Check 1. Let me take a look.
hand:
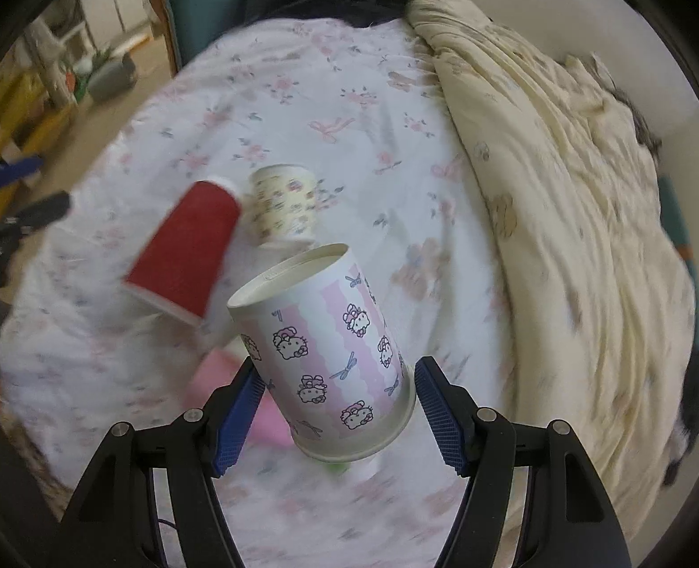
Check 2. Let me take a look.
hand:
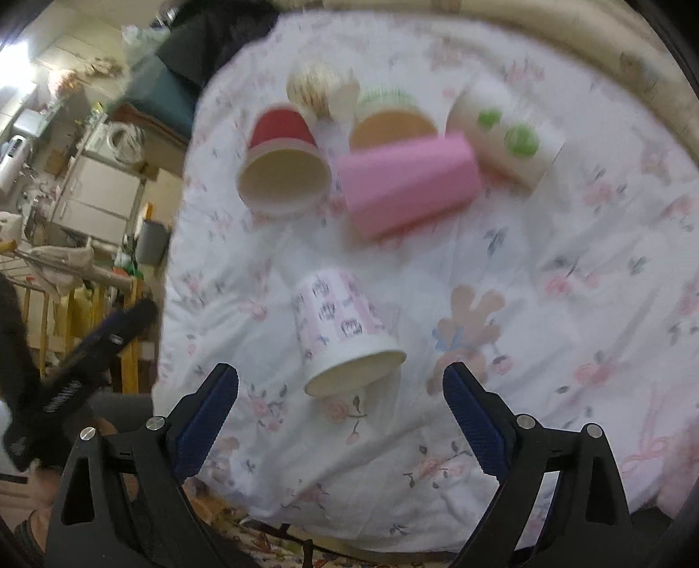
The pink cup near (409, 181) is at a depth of seventeen centimetres.
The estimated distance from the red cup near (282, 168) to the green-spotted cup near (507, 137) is nineteen centimetres.
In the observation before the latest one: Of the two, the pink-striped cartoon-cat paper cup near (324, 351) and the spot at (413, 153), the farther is the spot at (413, 153).
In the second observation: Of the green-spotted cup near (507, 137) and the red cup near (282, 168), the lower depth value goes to the green-spotted cup.
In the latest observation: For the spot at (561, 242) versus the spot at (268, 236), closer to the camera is the spot at (561, 242).
